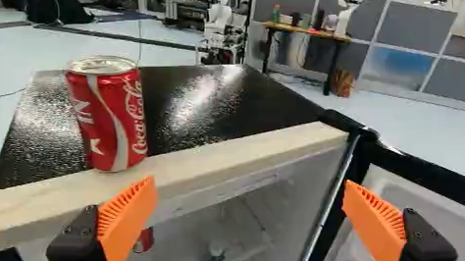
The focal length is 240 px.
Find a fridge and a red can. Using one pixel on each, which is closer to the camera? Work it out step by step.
Fridge: pixel (214, 98), depth ~ 43.6 cm
Red can: pixel (107, 118), depth ~ 20.4 cm
Comparison: 20.4 < 43.6
Closer: red can
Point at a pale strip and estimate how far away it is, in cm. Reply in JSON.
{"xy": [252, 167], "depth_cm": 29.2}
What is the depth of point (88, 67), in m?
0.196
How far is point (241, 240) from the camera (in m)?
0.693
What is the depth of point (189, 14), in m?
5.667
